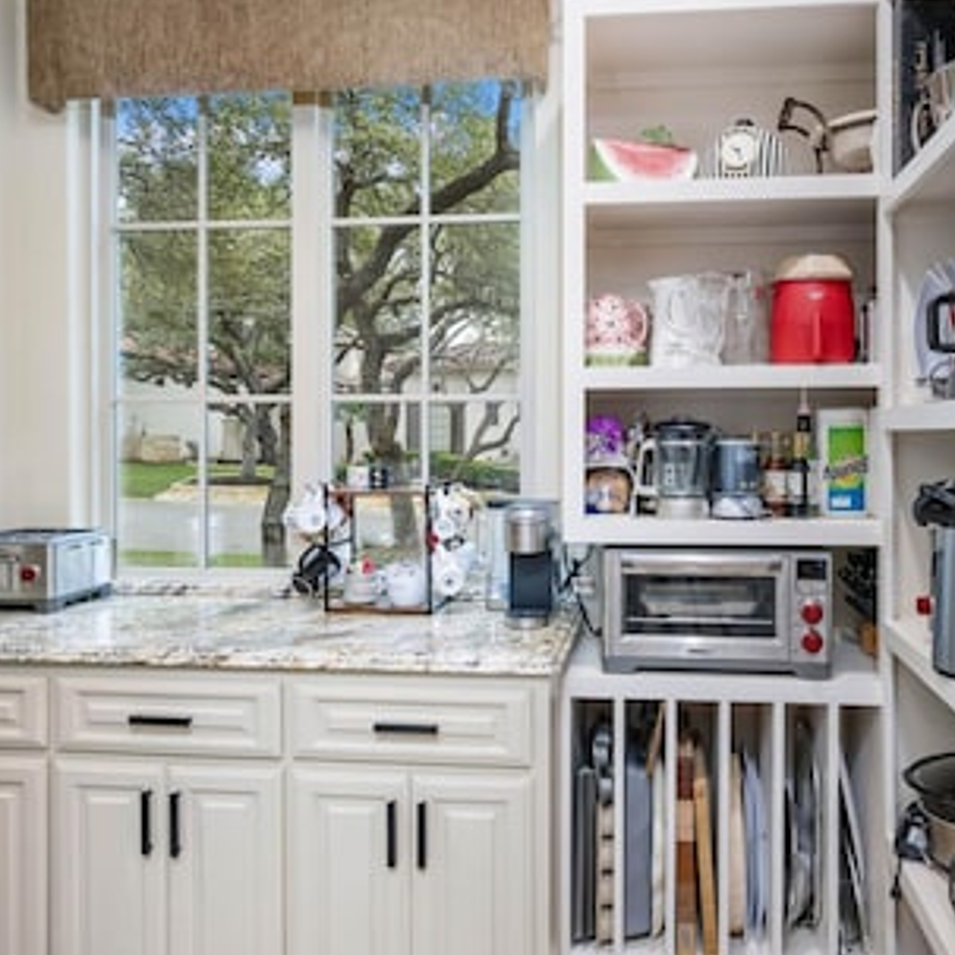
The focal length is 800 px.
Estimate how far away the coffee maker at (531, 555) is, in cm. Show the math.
Endpoints: (528, 502), (533, 620)
True size: about 30.0 cm
Size in the image = sqrt((533 - 528)^2 + (620 - 502)^2) = 118 px
Distance from the camera = focal length * true size / size in the image = 800 * 30.0 / 118 = 203.4 cm
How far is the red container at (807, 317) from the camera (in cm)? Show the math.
Endpoints: (768, 322), (856, 322)
True size: about 20.6 cm
Size in the image = 856 - 768 = 88 px
Distance from the camera = focal length * true size / size in the image = 800 * 20.6 / 88 = 187.3 cm
